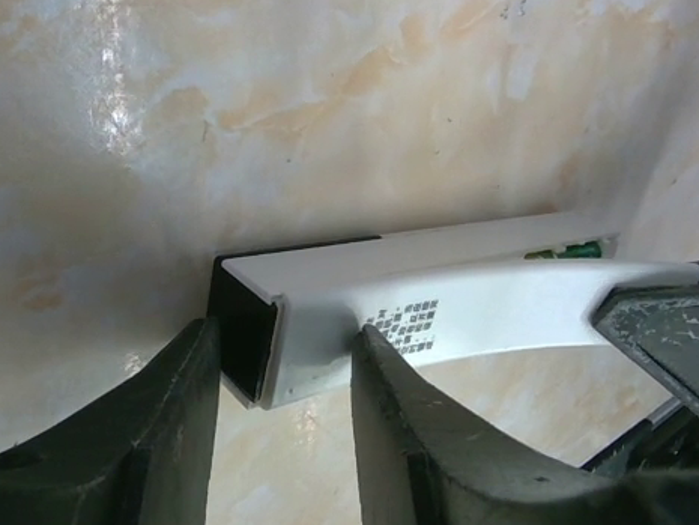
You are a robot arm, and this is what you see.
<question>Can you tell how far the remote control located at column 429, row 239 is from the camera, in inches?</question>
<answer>I'd say 7 inches.</answer>
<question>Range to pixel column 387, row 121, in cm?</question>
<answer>16 centimeters from the camera.</answer>
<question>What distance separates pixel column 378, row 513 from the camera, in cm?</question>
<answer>Maybe 10 centimeters.</answer>
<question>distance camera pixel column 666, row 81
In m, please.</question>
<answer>That's 0.26 meters.</answer>
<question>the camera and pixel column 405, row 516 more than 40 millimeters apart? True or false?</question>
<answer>true</answer>
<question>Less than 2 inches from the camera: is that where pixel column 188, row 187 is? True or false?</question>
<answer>false</answer>
